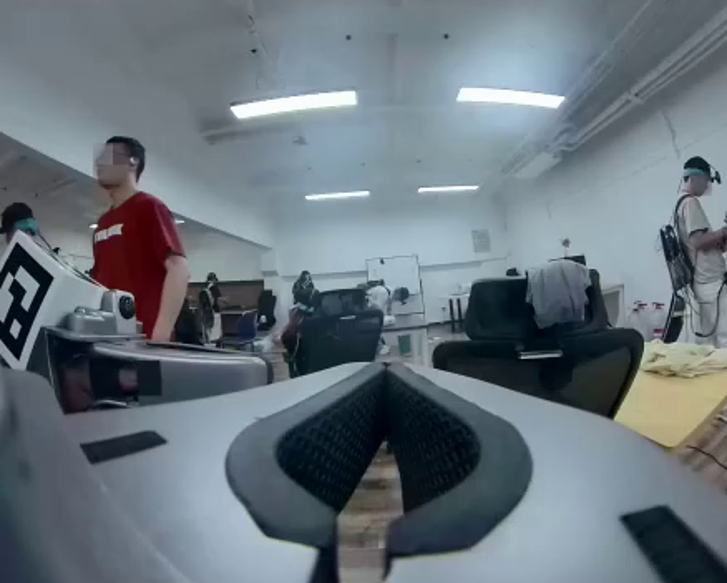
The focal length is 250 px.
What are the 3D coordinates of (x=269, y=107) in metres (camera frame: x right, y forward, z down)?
(-0.976, 2.004, -1.768)

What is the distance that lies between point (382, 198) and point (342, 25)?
4129 millimetres

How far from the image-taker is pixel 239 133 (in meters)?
3.412

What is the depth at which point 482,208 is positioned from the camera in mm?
5738

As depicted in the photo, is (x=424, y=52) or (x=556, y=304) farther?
(x=424, y=52)

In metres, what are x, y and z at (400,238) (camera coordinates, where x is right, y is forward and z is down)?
(0.895, 5.878, -1.268)

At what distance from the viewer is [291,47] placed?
2019 mm

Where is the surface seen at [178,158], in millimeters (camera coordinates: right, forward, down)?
(-2756, 2913, -1796)

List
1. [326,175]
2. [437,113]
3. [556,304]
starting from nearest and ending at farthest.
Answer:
[556,304]
[437,113]
[326,175]

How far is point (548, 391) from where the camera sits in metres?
0.561

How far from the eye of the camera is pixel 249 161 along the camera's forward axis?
4.273m

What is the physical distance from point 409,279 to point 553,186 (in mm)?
3706

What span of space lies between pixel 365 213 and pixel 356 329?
4.734m

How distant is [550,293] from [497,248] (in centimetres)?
627.5

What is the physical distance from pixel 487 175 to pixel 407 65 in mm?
3351

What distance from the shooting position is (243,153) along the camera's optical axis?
12.991 ft

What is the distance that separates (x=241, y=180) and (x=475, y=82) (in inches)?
184.34

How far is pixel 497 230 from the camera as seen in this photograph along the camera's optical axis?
227.29 inches

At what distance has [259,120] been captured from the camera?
10.283ft

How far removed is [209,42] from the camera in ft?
5.737

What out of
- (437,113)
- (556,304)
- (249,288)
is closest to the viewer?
(556,304)

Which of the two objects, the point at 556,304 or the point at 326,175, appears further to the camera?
the point at 326,175

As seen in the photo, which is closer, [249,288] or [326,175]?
[326,175]
